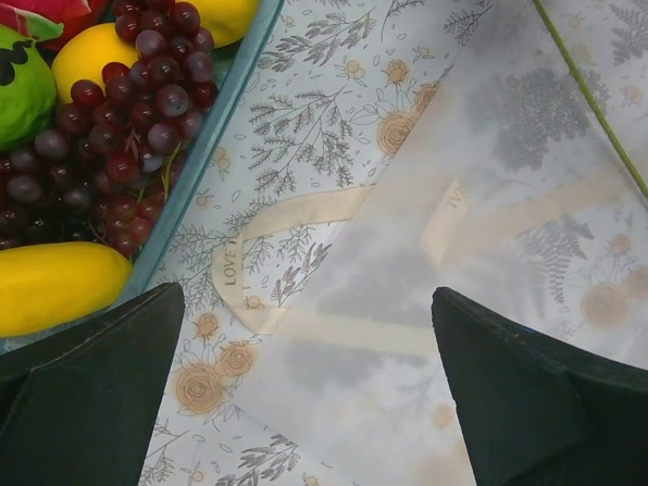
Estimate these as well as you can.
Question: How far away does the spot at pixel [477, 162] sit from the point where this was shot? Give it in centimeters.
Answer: 38 centimetres.

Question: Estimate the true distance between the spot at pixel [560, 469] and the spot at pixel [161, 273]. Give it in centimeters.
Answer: 34 centimetres.

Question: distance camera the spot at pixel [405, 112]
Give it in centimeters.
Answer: 37 centimetres.

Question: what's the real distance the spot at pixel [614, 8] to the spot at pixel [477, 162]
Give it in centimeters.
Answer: 18 centimetres.

